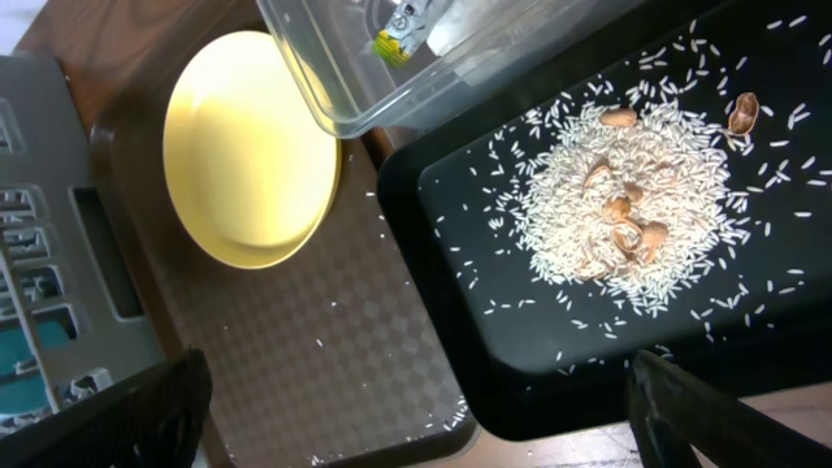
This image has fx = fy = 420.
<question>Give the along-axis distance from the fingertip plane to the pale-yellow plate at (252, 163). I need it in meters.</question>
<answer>about 0.271 meters</answer>
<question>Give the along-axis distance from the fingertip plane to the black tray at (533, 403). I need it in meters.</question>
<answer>about 0.128 meters</answer>
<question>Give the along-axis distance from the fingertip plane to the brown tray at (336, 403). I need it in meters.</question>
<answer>about 0.183 meters</answer>
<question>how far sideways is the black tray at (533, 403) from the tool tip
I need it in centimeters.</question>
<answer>right by 7.7 centimeters</answer>
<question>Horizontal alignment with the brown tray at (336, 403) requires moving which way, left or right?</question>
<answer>left</answer>
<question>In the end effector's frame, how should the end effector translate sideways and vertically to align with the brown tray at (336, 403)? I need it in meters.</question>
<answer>left by 0.063 meters / down by 0.199 meters</answer>
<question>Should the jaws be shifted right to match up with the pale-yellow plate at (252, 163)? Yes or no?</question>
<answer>no</answer>
